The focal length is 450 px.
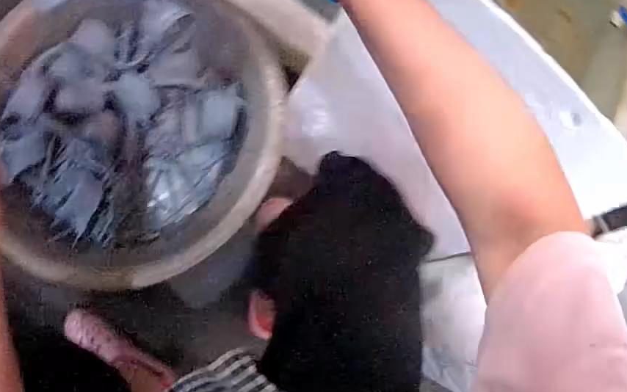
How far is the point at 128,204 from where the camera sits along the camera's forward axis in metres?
0.742

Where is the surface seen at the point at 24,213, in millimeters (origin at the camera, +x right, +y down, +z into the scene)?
(-484, 25, 649)

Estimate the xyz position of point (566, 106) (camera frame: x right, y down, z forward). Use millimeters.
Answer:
(274, -97, 424)

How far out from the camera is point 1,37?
2.132 feet

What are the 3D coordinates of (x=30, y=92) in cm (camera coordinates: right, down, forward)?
(-49.2, -19.1, 66.8)

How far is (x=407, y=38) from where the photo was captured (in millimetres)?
251

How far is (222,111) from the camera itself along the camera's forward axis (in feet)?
2.607

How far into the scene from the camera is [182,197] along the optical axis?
822 mm

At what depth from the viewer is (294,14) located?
0.598m

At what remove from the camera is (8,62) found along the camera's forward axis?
2.139ft

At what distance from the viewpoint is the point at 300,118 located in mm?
754

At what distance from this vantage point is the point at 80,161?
707mm
